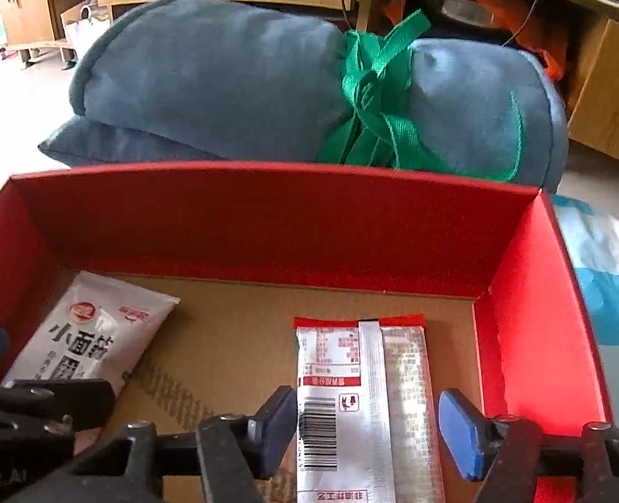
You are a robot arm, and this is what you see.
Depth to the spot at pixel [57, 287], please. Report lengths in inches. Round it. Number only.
9
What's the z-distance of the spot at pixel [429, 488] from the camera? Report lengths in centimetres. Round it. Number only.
13
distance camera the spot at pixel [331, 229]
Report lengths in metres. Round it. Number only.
0.19
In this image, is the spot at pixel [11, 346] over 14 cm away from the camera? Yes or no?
yes
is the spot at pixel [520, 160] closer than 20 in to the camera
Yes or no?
yes
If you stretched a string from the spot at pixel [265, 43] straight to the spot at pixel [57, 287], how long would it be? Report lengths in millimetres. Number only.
205
